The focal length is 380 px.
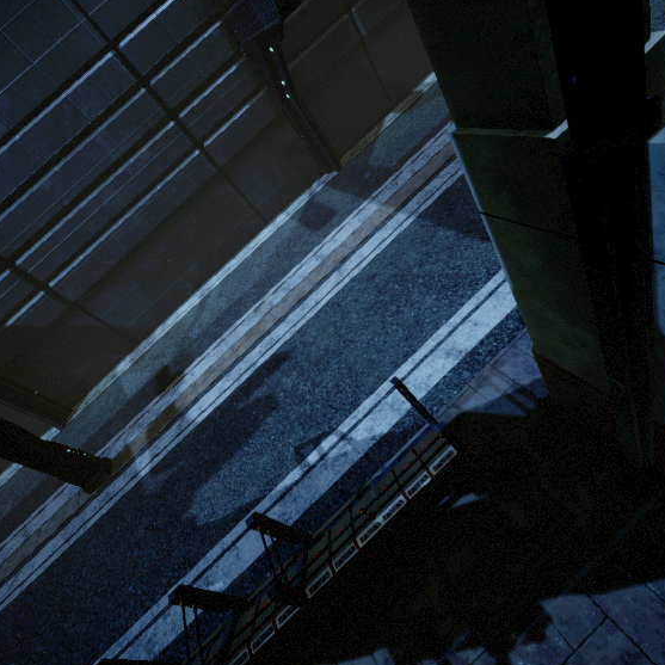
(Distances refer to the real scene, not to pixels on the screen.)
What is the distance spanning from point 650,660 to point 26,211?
1381 centimetres

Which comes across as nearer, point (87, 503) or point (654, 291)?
point (654, 291)

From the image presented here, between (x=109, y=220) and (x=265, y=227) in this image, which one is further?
(x=265, y=227)

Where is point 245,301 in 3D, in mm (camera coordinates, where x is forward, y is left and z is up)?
(10583, 2394, 882)

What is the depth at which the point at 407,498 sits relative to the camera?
4.14 metres

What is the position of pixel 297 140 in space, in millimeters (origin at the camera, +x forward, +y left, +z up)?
(12207, 1109, 6269)

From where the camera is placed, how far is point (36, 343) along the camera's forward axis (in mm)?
11719

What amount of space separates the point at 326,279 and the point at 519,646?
706cm

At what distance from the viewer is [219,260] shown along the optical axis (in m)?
12.9

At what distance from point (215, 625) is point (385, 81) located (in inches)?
580

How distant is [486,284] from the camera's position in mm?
6194

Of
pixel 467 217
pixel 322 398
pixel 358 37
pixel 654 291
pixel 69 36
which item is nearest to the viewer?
pixel 654 291

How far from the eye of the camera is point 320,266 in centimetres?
940

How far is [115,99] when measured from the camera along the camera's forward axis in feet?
31.8

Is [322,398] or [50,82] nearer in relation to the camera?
[322,398]

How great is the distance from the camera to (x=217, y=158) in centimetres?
1128

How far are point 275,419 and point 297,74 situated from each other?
33.3 ft

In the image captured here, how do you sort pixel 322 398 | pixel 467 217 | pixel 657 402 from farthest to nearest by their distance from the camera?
pixel 467 217 → pixel 322 398 → pixel 657 402

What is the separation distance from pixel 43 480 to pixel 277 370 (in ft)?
27.0

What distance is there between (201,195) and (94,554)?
9514mm

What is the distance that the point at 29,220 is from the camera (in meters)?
10.1

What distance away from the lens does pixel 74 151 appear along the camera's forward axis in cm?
986

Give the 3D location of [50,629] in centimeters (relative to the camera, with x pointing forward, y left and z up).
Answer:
(722, 509, -536)
